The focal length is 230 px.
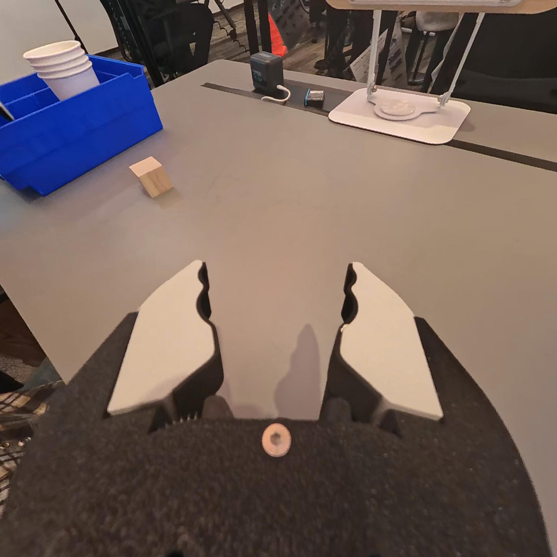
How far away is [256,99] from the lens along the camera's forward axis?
54.8 cm

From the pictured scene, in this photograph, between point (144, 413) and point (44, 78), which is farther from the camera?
point (44, 78)

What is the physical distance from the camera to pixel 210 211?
34.5 cm

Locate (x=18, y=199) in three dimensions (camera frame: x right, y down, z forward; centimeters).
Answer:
(-45.2, -13.8, 40.5)

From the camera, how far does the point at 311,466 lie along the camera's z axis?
45mm

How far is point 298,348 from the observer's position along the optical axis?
22.5 cm

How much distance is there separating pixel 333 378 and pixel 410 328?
33 millimetres

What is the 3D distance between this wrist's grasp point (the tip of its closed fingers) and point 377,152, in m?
0.36

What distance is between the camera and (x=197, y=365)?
0.224 feet

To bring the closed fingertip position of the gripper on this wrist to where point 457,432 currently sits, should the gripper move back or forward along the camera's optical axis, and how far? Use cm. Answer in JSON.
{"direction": "back", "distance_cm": 8.9}

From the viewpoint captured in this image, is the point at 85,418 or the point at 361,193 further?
the point at 361,193

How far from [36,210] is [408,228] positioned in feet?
1.87

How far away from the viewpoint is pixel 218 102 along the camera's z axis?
1.817 ft

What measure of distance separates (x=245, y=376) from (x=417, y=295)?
0.19 meters

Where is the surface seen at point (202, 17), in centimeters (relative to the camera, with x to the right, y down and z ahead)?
(-64.1, -221.1, 198.2)

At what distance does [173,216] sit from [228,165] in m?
0.14

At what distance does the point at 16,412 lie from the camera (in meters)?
0.28

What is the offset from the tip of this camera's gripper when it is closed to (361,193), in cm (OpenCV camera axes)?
(12.1, -11.4, 19.4)

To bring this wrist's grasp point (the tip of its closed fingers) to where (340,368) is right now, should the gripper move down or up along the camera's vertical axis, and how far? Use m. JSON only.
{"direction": "down", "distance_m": 0.036}

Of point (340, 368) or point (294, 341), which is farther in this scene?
point (294, 341)

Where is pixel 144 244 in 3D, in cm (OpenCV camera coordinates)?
(-18.2, -4.6, 31.9)

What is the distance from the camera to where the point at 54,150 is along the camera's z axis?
380 mm

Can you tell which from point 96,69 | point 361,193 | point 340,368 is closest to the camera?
point 340,368

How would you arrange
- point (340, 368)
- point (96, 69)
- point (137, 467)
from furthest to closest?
point (96, 69) → point (340, 368) → point (137, 467)

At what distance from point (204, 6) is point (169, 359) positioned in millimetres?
3053

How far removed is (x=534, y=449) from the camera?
0.559 feet

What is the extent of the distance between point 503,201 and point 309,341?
319 millimetres
